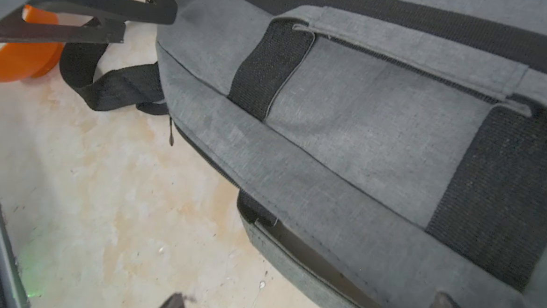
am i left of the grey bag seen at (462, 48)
Yes
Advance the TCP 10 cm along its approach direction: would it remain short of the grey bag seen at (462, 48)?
No
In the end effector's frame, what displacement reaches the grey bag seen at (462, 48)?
Right: 6.7 cm, up: 5.0 cm, forward: 7.5 cm
